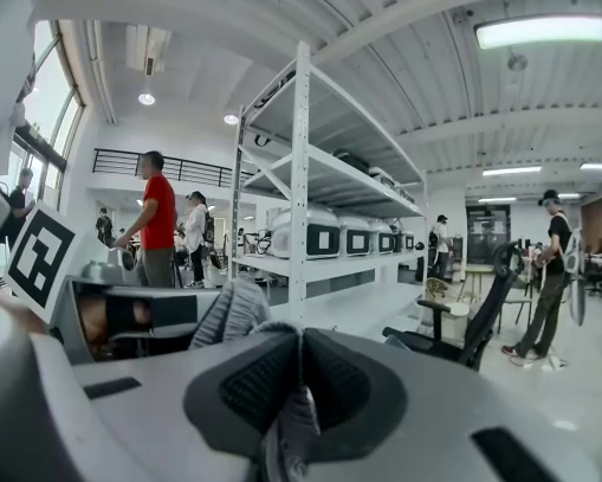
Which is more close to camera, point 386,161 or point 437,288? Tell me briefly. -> Between point 386,161 and point 437,288, the one more in the foreground is point 386,161.
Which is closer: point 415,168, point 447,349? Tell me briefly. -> Of the two, point 415,168 and point 447,349, the one nearest the camera is point 447,349.
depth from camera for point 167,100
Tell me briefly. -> Point 167,100 has a depth from the camera of 12.2 ft.
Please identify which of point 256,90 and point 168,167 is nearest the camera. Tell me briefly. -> In the comparison between point 256,90 and point 168,167, the closer to the camera is point 256,90.
